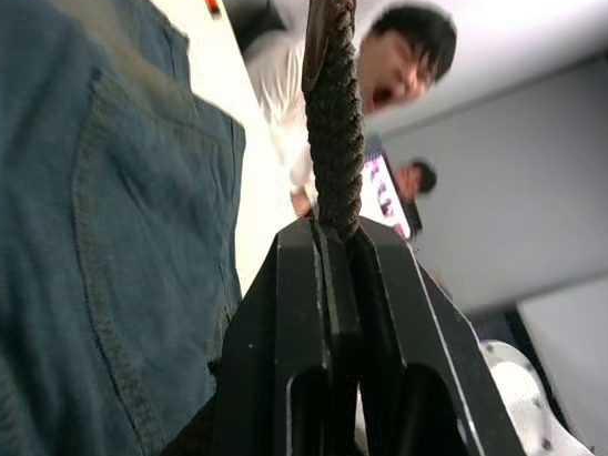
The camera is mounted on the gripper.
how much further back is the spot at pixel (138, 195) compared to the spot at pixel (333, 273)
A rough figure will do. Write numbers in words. one hundred ninety-one millimetres
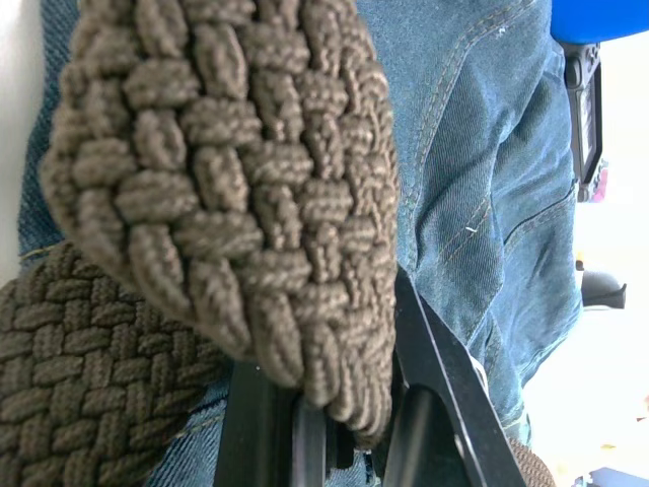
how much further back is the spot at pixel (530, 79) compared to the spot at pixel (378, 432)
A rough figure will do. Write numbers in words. one hundred sixty-five millimetres
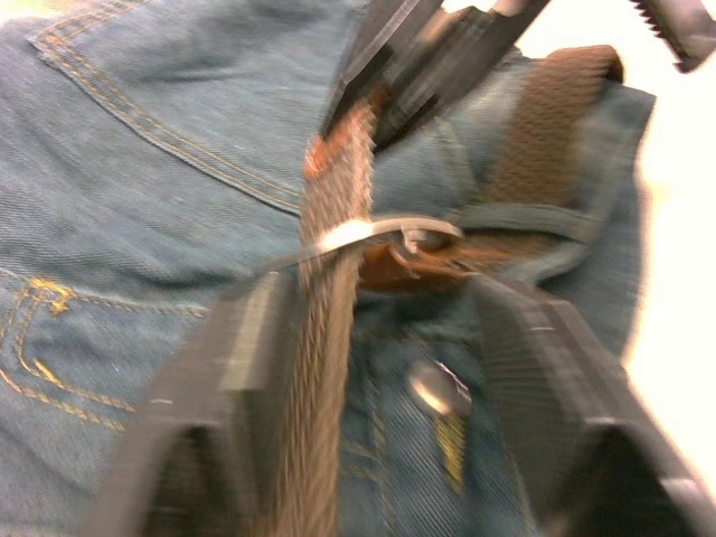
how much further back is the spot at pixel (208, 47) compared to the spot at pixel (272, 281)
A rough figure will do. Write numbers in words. one hundred thirty-nine millimetres
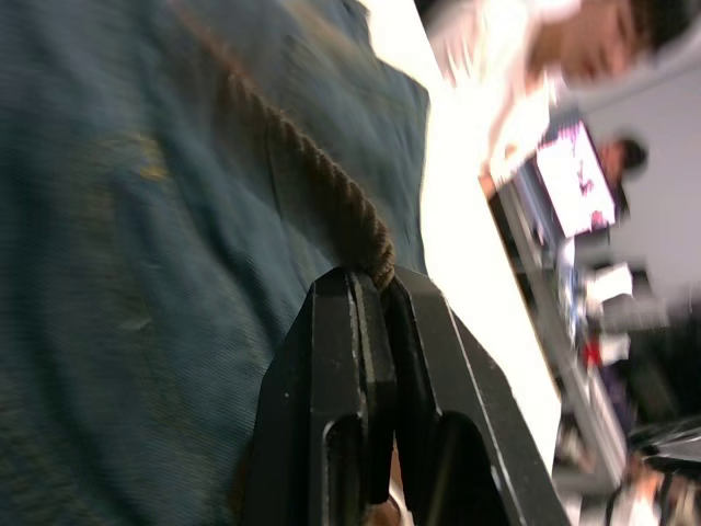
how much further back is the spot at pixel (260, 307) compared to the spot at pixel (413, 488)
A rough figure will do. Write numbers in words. one hundred nine millimetres
